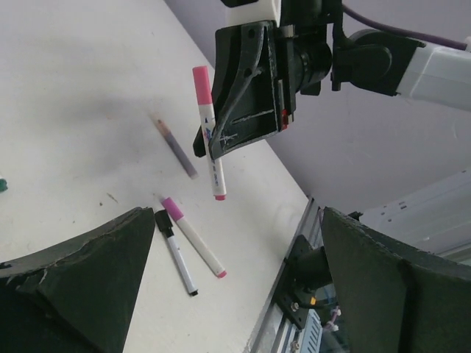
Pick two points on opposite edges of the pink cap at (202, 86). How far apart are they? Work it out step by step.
Physical size ≈ 3.0 cm
Opposite edges: (199, 66), (205, 104)
Size in the image = √((205 - 199)² + (104 - 66)²) = 38 px
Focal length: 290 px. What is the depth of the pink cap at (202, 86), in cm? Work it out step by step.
Distance = focal length × physical size / size in the image = 290 × 3.0 / 38 = 22.9 cm
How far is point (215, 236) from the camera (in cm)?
40.5
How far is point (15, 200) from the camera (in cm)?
24.0
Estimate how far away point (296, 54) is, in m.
0.290
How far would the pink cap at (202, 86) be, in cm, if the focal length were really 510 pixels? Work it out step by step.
Distance = focal length × physical size / size in the image = 510 × 3.0 / 38 = 40.3 cm
